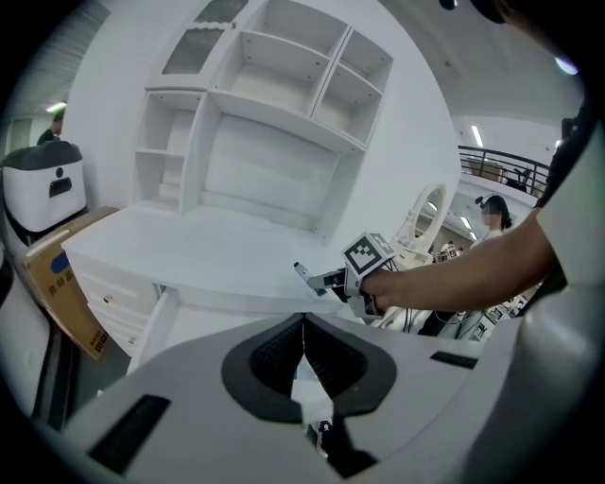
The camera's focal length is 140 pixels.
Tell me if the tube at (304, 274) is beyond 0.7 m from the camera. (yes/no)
no

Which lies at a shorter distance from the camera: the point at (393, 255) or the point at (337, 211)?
the point at (393, 255)

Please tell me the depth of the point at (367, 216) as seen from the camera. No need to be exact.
About 1.03 m from the camera.

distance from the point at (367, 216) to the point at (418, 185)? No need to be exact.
Roughly 0.64 m.

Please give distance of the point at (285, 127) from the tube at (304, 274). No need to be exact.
About 0.69 m, straight-line.

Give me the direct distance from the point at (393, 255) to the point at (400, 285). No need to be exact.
Estimated: 0.05 m.

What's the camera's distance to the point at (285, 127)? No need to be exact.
Looks like 0.59 m.

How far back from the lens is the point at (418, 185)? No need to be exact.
Looks like 1.04 m.

